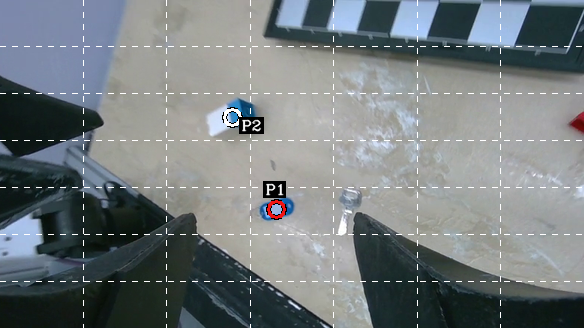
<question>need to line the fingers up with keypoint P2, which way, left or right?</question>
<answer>left</answer>
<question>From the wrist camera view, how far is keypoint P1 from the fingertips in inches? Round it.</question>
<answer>10</answer>
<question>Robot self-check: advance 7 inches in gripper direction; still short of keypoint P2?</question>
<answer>Yes</answer>
